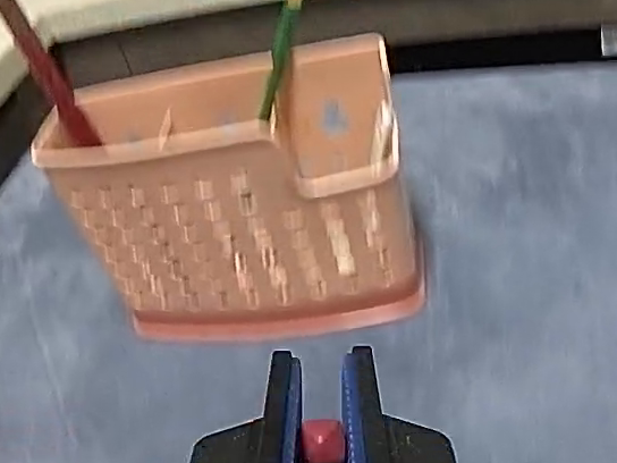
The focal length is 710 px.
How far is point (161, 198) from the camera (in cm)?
35.0
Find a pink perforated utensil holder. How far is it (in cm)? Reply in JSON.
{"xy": [228, 224], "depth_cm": 36.1}
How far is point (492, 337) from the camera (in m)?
0.379
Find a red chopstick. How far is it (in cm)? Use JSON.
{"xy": [45, 70], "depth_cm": 37.7}
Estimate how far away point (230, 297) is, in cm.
40.2
